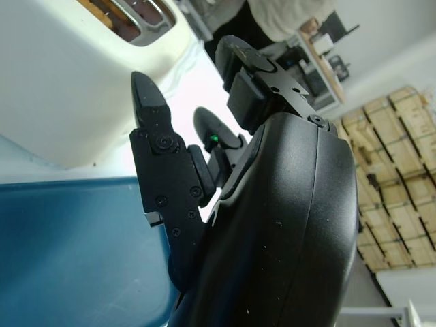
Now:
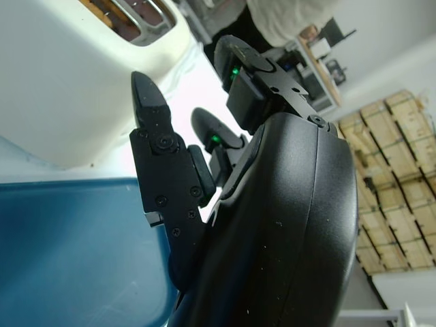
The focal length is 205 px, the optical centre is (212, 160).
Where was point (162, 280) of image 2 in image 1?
[165, 278]
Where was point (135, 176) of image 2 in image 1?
[135, 176]
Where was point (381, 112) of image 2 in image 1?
[385, 108]
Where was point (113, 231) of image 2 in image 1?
[116, 230]
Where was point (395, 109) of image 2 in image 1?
[399, 105]
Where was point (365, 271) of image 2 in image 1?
[369, 268]
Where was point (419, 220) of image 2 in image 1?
[424, 217]
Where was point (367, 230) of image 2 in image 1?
[371, 227]
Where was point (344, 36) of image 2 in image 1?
[347, 31]
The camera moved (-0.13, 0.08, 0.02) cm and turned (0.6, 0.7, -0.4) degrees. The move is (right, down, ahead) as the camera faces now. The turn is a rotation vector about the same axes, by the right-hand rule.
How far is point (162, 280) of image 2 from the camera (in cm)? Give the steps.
Same point in image 1: (165, 278)
Lens distortion: small
Without the rotation = (165, 278) rotated by (-0.6, -0.7, 0.4) degrees = (161, 281)
Shift in x = 161 - 162 = -1 px, too small to triangulate
Depth ≈ 22.9 cm
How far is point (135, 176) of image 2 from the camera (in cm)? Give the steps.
Same point in image 1: (135, 176)
Lens distortion: small
Without the rotation = (135, 176) rotated by (-0.6, -0.7, 0.4) degrees = (132, 178)
Shift in x = 132 - 135 = -3 px, too small to triangulate
Depth ≈ 26.5 cm
